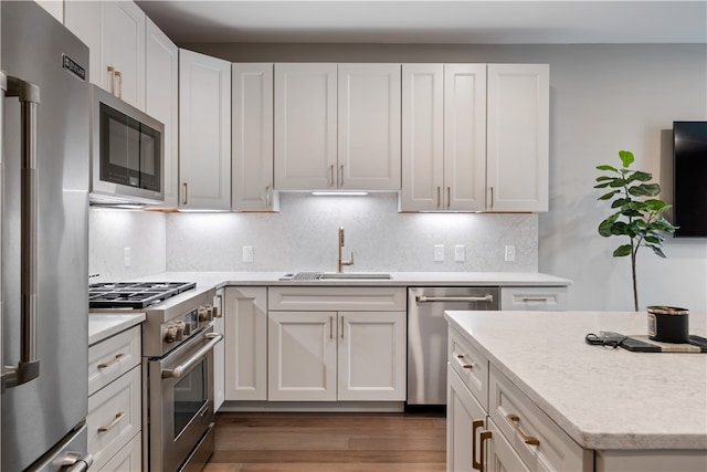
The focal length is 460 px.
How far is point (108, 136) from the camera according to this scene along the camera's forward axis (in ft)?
6.09

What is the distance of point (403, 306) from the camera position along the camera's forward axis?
296 centimetres

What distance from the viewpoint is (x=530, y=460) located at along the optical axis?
0.96 meters

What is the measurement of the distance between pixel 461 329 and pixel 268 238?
2.22 m

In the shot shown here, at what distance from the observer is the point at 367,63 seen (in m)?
3.24

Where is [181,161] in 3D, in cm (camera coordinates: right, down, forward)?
(-111, -48, 293)

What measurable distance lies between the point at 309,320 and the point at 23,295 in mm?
2133

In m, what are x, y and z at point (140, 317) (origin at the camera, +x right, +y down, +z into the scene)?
(-0.82, 0.31, 1.75)

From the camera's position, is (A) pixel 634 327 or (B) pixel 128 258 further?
(B) pixel 128 258

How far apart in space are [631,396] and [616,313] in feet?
3.39

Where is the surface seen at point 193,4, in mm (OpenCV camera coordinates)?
(-1028, -1487, 2932)

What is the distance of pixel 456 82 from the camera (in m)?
3.16

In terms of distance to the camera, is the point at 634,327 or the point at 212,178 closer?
the point at 634,327

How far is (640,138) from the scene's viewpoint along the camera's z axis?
3525 mm

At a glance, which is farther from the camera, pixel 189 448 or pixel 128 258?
pixel 128 258

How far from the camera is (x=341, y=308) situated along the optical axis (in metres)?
2.96

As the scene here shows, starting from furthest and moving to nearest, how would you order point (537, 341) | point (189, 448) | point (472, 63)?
1. point (472, 63)
2. point (189, 448)
3. point (537, 341)

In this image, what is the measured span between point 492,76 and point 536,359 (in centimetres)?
252

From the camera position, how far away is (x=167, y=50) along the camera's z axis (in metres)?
2.75

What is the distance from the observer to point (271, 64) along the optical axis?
10.4 ft

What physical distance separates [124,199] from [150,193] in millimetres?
155

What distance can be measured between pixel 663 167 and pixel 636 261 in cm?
75

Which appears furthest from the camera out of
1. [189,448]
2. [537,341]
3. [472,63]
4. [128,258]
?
[472,63]
